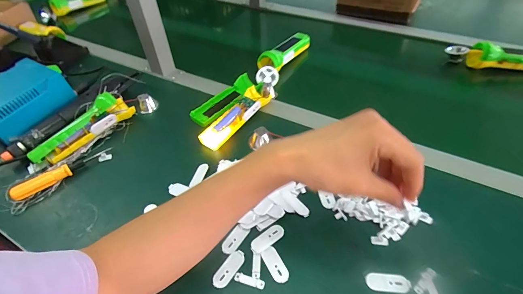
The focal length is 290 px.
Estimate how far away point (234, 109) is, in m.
0.54
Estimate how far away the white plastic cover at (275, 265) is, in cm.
36.7
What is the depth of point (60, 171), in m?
0.46
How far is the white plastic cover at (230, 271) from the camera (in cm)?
36.4
